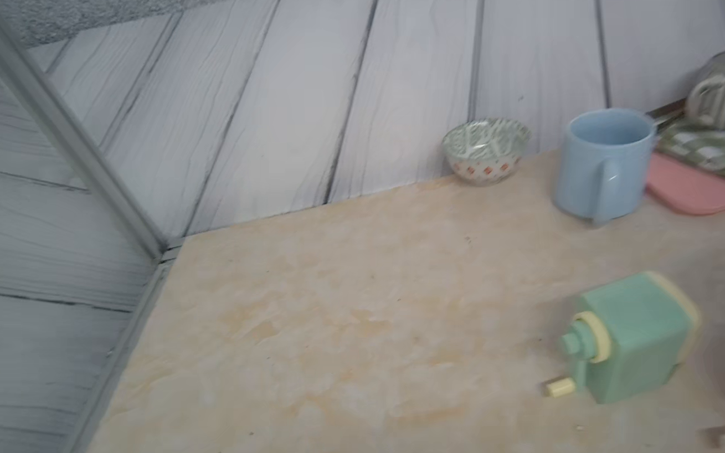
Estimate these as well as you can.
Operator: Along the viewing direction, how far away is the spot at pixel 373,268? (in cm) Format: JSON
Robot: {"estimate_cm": 42.5}
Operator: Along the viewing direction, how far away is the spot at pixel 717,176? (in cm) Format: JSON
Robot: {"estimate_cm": 40.5}
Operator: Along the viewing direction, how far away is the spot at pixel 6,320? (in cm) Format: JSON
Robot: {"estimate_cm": 42.4}
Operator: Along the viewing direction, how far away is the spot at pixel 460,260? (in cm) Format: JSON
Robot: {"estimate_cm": 40.3}
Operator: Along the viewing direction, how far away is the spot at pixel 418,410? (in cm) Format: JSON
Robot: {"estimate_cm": 28.0}
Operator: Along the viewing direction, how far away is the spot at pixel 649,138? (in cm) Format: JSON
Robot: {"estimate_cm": 35.3}
